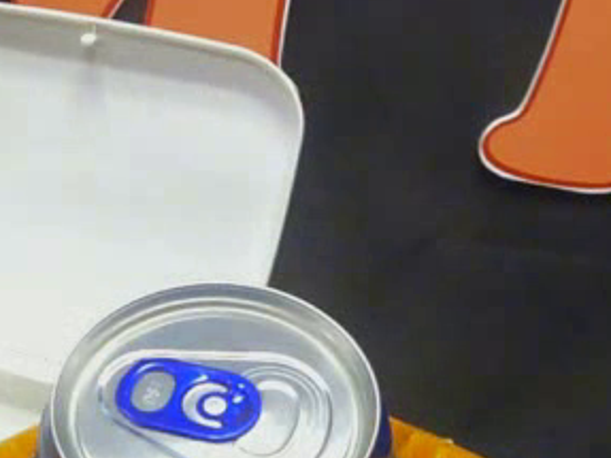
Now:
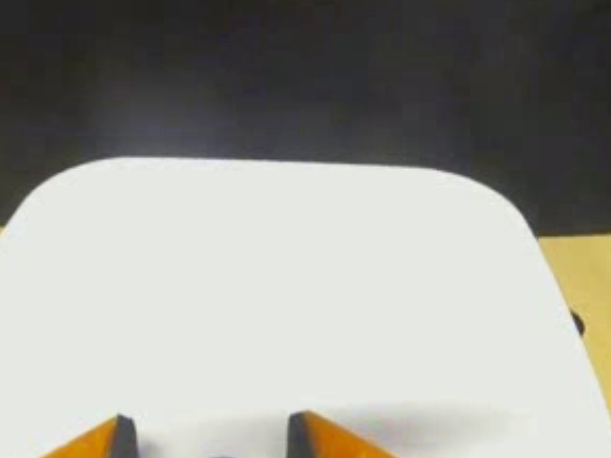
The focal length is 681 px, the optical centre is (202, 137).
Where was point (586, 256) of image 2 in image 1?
out of view
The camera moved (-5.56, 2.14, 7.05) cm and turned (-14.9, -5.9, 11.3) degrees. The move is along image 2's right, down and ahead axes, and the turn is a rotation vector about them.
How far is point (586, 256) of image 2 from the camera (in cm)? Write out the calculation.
Match in image 1: out of view, so can't triangulate
Estimated depth: about 59.5 cm
